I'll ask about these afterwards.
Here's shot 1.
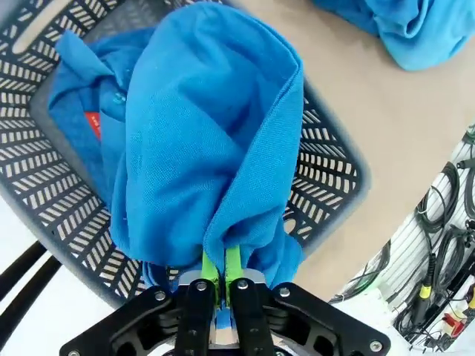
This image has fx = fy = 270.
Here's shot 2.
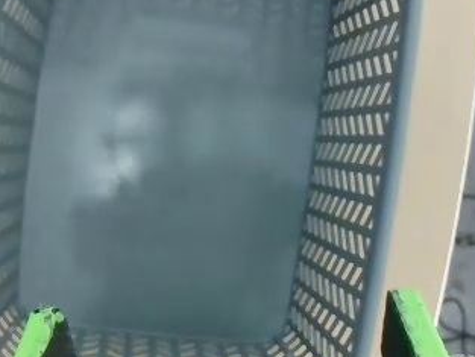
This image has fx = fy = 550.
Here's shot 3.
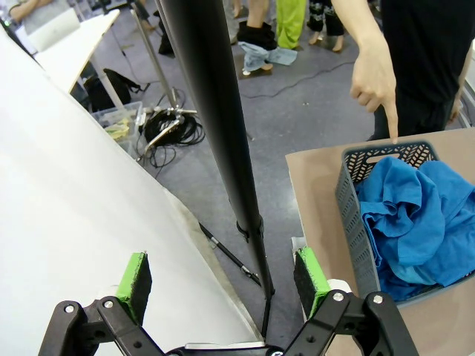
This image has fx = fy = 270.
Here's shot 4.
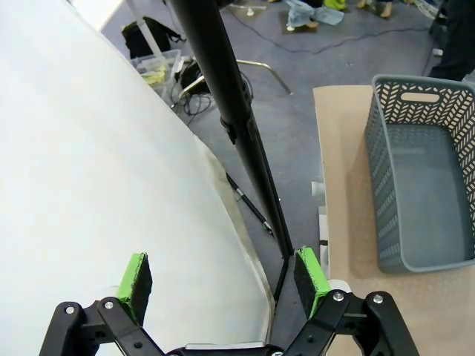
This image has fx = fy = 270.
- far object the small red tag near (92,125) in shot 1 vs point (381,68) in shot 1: point (381,68) in shot 1
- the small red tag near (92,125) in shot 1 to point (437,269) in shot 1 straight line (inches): 31.6
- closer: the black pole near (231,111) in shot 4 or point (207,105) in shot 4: black pole near (231,111) in shot 4
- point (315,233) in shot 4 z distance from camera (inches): 50.2
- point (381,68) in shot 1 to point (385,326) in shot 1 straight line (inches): 23.3
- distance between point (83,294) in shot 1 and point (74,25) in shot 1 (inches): 24.8
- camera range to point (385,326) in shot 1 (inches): 21.0
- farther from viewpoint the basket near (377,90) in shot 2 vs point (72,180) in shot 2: point (72,180) in shot 2
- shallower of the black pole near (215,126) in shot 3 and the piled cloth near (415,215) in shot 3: black pole
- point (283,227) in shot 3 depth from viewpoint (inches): 57.6
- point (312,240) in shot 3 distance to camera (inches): 20.8
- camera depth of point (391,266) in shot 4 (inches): 12.6
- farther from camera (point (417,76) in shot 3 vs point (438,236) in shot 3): point (417,76) in shot 3
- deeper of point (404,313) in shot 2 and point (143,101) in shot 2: point (143,101) in shot 2
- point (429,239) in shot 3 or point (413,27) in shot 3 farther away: point (413,27) in shot 3
